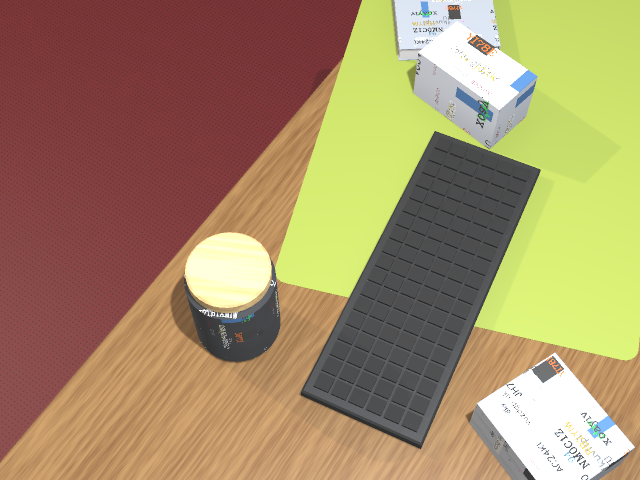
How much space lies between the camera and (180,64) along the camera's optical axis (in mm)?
2307

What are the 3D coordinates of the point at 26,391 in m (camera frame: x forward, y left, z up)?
(1.876, 0.586, -0.302)

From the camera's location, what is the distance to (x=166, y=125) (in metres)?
2.212

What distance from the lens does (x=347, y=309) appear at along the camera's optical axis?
98.0 cm

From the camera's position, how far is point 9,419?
1847mm

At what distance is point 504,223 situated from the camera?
3.375ft

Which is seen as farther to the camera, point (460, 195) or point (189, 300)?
point (460, 195)

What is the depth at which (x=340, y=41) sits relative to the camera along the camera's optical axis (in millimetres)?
2341

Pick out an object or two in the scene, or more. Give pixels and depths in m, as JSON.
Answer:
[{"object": "keyboard", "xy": [422, 289], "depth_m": 0.988}, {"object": "jar", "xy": [233, 296], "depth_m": 0.866}]

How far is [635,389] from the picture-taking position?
948 millimetres

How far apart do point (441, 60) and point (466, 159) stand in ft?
0.382

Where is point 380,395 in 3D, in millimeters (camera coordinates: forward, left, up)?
(929, -60, -154)

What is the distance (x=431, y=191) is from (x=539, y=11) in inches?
12.90

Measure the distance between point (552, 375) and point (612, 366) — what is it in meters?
0.101

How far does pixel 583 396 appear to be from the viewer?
885mm

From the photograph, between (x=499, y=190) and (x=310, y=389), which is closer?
(x=310, y=389)

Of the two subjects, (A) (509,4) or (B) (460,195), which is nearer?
(B) (460,195)

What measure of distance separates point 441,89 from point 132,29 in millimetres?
1457
